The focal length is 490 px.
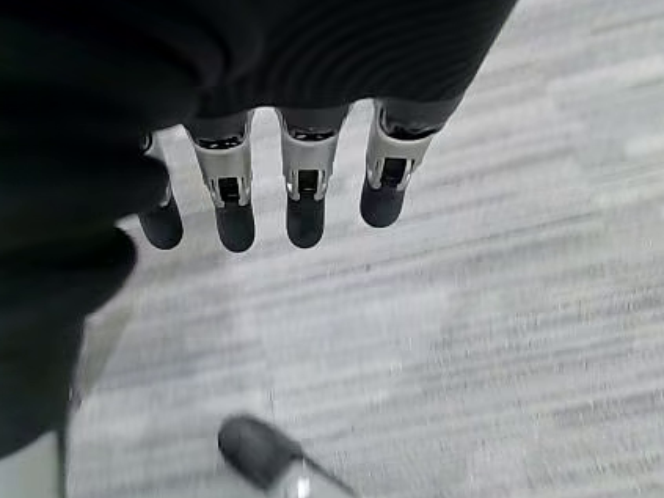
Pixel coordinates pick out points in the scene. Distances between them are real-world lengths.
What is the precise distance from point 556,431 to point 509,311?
14.0cm

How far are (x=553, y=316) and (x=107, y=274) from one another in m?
0.629

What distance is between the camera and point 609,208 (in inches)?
25.78

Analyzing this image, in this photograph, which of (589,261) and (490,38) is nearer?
(490,38)

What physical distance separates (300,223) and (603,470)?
55.2cm

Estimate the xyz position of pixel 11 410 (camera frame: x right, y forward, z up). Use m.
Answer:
(-0.043, 0.061, -0.022)

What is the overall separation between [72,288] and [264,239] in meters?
0.616

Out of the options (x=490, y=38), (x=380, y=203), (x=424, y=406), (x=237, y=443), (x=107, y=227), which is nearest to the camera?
(x=107, y=227)

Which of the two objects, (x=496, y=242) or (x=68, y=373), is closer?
(x=68, y=373)

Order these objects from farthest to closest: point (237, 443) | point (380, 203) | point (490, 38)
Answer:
point (237, 443) > point (380, 203) > point (490, 38)

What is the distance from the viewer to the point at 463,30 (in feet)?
0.272

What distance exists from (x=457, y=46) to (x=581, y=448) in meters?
0.607

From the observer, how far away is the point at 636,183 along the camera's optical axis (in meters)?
0.662

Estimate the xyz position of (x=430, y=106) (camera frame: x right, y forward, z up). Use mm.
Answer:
(20, 110, 29)

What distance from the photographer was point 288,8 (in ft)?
0.223

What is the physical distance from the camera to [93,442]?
2.033ft

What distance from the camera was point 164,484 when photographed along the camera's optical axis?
1.955 ft

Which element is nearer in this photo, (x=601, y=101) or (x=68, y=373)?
(x=68, y=373)

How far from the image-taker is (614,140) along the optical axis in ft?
2.229

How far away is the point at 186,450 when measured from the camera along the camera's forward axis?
0.605m

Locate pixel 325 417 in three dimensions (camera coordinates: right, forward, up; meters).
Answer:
(-0.008, 0.604, -0.207)

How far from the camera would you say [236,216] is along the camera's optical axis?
176 mm

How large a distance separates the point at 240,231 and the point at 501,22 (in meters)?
0.119
